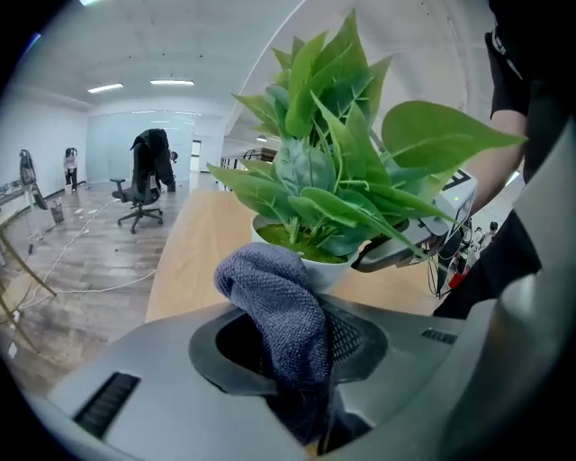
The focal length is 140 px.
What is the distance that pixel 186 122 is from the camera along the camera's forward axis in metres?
3.294

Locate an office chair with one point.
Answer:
[139, 193]

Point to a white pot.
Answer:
[310,263]

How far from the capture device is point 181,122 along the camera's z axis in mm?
3171

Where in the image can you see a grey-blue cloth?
[281, 311]

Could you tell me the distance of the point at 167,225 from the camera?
1519 mm
